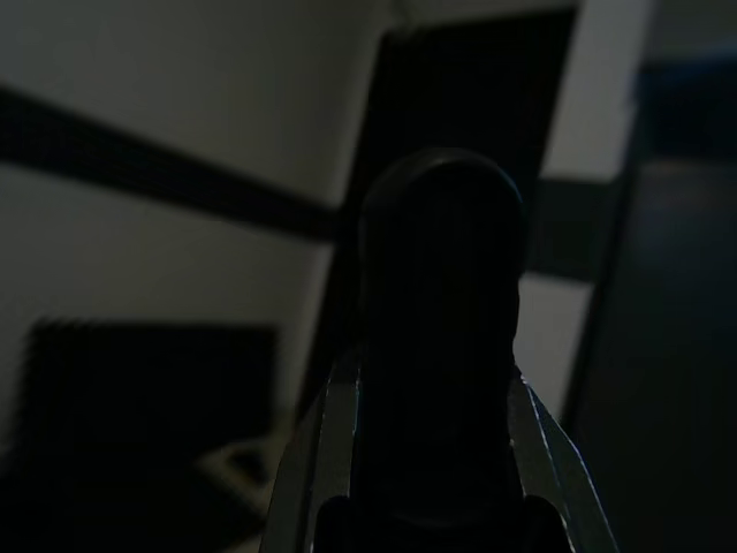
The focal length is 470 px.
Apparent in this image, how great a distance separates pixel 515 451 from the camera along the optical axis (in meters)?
0.073

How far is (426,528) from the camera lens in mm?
69

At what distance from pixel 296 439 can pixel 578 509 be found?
0.043m

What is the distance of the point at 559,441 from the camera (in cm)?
7.5

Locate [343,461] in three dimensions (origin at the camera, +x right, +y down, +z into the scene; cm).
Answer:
(-0.4, 2.7, 6.9)

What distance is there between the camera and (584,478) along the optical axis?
0.226 ft

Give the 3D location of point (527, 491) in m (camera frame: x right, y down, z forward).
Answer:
(0.022, 0.031, 0.067)

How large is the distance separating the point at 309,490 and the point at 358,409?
15mm

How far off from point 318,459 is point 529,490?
0.031 meters

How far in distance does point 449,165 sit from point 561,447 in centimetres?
4.8

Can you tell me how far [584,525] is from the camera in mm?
65

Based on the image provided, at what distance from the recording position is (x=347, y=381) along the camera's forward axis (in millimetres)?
82

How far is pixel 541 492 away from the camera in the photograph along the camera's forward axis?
67 mm

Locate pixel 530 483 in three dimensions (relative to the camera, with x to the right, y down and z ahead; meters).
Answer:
(0.023, 0.030, 0.068)

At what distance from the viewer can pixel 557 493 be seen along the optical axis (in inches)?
2.60

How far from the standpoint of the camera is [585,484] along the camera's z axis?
2.69 inches
